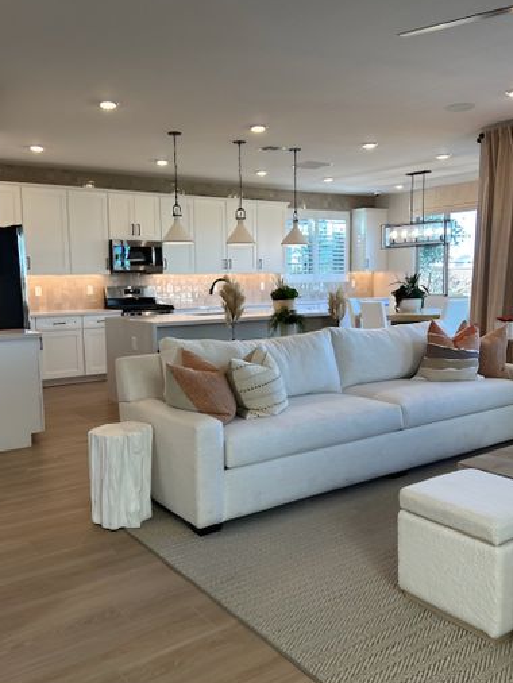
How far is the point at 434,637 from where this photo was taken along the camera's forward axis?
225cm

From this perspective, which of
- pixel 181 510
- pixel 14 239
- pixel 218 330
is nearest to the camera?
pixel 181 510

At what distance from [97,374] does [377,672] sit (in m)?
6.45

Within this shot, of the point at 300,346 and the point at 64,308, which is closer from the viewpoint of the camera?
the point at 300,346

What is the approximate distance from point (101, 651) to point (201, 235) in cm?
722

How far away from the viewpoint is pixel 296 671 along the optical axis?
2.05 metres

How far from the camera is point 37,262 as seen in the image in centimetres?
751

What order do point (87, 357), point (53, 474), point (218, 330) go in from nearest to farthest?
point (53, 474) < point (218, 330) < point (87, 357)

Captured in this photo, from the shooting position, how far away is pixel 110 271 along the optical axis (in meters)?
8.13

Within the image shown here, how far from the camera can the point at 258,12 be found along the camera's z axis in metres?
3.35

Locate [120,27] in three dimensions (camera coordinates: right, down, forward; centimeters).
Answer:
(-79, -183, 347)

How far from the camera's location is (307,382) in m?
4.12

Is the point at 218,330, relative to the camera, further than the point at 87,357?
No

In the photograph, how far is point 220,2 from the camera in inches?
126

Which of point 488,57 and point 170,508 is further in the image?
point 488,57

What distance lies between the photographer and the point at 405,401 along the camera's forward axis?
3939 millimetres

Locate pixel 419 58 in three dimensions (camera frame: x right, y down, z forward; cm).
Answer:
(111, -194, 414)

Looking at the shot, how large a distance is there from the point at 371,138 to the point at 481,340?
288cm

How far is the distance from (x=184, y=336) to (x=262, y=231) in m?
3.91

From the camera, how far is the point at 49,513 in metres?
3.45

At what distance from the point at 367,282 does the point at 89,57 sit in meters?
8.06

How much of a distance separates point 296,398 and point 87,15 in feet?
8.55

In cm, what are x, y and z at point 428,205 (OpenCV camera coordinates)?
(286, -226, 1006)
